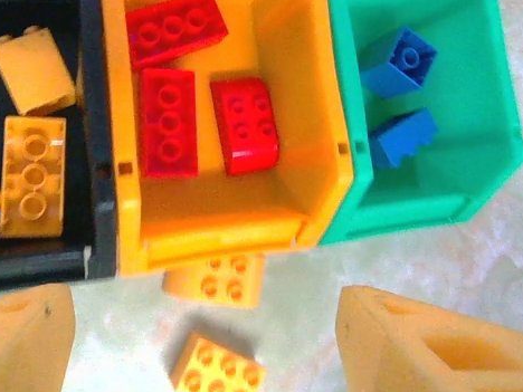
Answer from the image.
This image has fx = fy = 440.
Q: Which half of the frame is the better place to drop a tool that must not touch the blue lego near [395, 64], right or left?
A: Left.
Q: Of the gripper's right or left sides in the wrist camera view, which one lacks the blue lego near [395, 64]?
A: Left.
